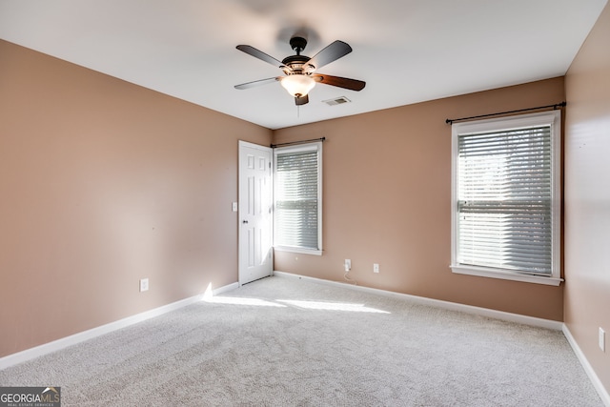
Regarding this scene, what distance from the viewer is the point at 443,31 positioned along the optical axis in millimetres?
2109

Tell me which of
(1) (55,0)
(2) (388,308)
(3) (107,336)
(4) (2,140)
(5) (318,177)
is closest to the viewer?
(1) (55,0)

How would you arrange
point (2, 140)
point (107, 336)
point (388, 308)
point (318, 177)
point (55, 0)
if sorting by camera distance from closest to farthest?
point (55, 0) → point (2, 140) → point (107, 336) → point (388, 308) → point (318, 177)

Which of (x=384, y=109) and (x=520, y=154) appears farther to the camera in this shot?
(x=384, y=109)

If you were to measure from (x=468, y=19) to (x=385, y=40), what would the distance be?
1.84ft

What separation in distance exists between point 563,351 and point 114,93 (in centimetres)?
478

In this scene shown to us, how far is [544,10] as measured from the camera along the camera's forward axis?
1868 mm

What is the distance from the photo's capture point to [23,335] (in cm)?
228

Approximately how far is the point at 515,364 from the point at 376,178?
2428 mm

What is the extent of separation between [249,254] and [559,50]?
4202 mm

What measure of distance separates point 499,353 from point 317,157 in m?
3.19

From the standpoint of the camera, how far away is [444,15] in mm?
1926

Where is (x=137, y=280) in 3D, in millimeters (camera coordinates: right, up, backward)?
(-1802, -832, -3066)

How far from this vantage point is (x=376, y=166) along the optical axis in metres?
3.94

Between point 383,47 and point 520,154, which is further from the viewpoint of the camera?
point 520,154

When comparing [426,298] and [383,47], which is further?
[426,298]

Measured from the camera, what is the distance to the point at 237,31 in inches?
83.0

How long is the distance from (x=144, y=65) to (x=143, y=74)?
229 millimetres

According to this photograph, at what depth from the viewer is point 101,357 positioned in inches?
92.5

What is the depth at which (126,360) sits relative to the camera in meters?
2.31

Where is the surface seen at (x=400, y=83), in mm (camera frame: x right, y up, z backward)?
(1015, 1272, -3016)

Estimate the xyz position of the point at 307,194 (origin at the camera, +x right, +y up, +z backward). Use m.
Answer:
(0.04, 0.14, -4.58)

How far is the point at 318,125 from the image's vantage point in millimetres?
4469
